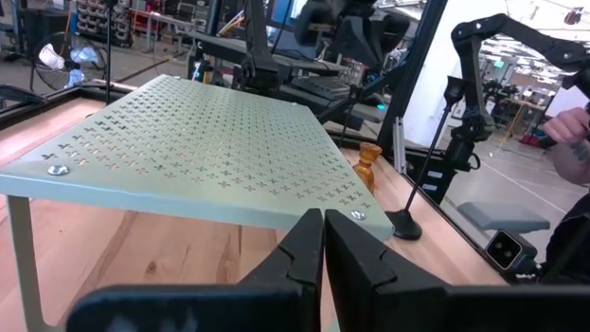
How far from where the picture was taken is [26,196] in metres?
0.151

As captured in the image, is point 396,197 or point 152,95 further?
point 396,197

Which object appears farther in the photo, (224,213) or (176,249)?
(176,249)

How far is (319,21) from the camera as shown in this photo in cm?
43.9

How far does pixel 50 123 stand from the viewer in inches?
18.77

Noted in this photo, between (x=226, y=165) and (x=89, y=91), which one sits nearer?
(x=226, y=165)

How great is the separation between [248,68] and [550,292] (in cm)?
69.5

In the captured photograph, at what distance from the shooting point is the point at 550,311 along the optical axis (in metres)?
0.035

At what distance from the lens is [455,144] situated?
0.851 meters

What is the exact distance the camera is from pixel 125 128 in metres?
0.220

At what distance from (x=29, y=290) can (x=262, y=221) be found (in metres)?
0.154

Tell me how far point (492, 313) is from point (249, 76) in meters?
0.689

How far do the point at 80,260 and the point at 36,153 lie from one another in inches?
5.82

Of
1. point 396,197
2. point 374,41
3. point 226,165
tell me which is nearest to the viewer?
point 226,165

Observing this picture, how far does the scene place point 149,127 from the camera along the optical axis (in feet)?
0.762

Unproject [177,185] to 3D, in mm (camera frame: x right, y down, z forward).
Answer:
(-67, 11, 175)

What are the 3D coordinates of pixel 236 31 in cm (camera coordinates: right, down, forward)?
(-23.7, -54.1, 123.8)

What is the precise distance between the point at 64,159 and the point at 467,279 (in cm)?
44.2

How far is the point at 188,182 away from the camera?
7.13 inches

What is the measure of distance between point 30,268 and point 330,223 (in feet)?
0.654

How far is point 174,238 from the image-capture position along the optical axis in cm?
32.6

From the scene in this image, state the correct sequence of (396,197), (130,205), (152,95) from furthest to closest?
(396,197)
(152,95)
(130,205)

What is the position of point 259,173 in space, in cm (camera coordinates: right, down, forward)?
(-2.4, 0.5, 21.5)
